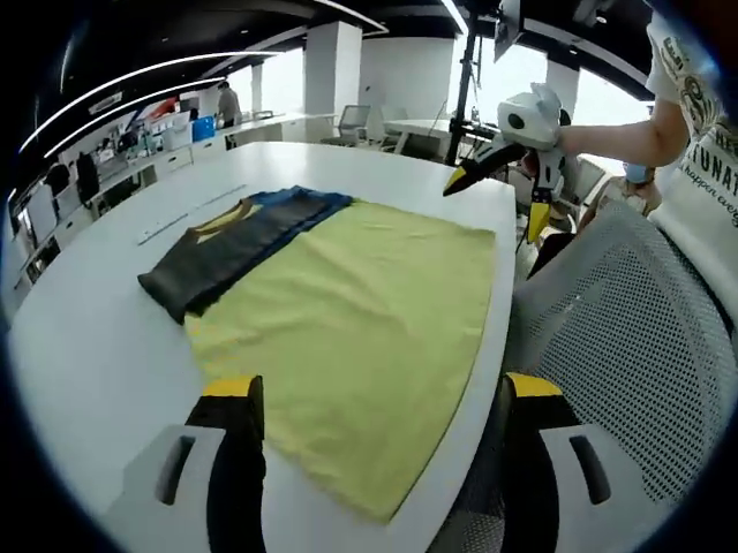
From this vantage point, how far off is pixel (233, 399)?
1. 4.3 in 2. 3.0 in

2

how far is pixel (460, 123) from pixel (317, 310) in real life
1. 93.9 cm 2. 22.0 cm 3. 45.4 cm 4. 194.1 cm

1

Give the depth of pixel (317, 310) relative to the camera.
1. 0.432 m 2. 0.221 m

2

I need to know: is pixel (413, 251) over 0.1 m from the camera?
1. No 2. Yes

2

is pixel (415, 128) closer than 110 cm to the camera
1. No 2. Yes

1

